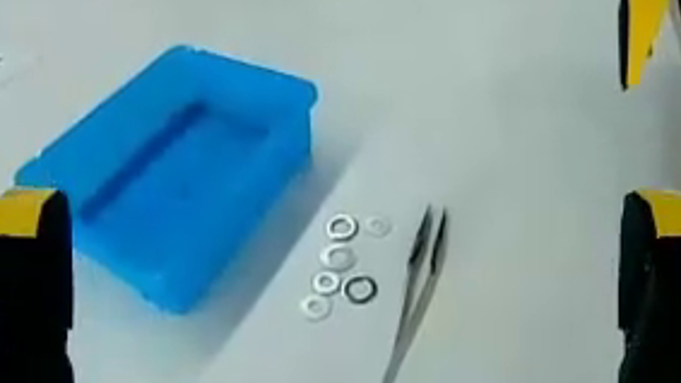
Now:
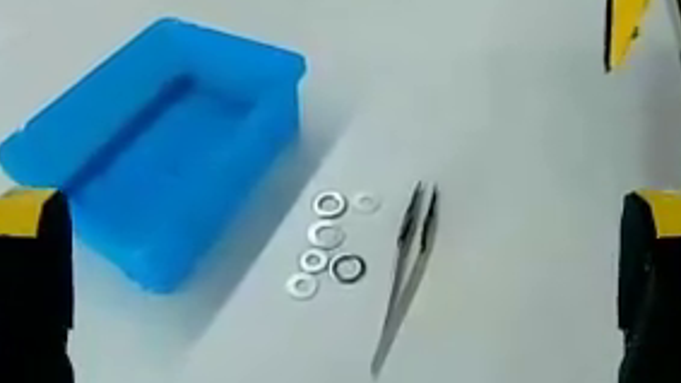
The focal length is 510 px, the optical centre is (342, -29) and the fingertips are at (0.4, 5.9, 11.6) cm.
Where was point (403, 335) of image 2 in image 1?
[413, 352]
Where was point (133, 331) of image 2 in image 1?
[149, 347]
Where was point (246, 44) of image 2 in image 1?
[259, 71]
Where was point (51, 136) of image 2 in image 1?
[67, 162]
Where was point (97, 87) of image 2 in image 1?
[112, 115]
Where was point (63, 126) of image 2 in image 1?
[79, 152]
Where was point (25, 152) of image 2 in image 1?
[41, 178]
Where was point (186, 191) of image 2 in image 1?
[201, 217]
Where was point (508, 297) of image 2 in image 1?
[516, 315]
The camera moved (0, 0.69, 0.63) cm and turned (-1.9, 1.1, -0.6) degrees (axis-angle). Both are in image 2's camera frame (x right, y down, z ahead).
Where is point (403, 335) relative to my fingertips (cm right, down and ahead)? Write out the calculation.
In image 1: (413, 352)
Lens distortion: too large to triangulate
Estimated depth ≈ 19.4 cm
Right of the camera ≈ 2.9 cm
Down from the camera ≈ 17.1 cm
Offset = (right, down, depth) - fingertips = (2.9, 17.1, 19.4) - (0.4, 5.9, 11.6) = (2.5, 11.2, 7.8) cm
Would closing now pinch that exact spot? no
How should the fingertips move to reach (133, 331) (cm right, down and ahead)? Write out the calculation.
In image 1: (149, 347)
Lens distortion: too large to triangulate
Estimated depth ≈ 18.8 cm
Right of the camera ≈ -10.2 cm
Down from the camera ≈ 17.7 cm
Offset = (right, down, depth) - fingertips = (-10.2, 17.7, 18.8) - (0.4, 5.9, 11.6) = (-10.6, 11.8, 7.2) cm
Would closing now pinch that exact spot? no
